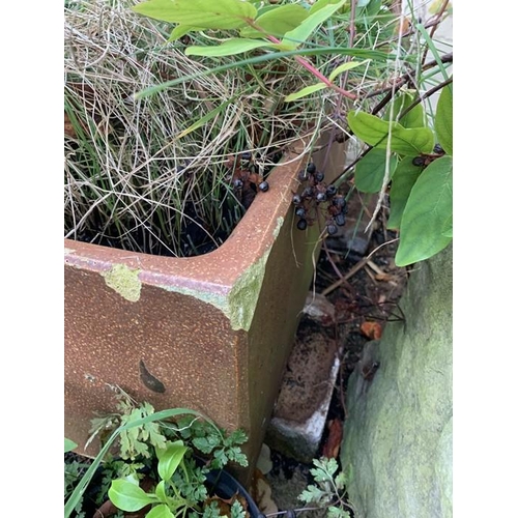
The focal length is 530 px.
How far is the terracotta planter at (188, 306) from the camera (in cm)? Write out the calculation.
Edges: (331, 136), (237, 473)
Physical span ≈ 35.3 cm
Span in the image = √((331 - 237)² + (473 - 136)²) = 350 px
Distance = focal length × physical span / span in the image = 530 × 35.3 / 350 = 53.5 cm
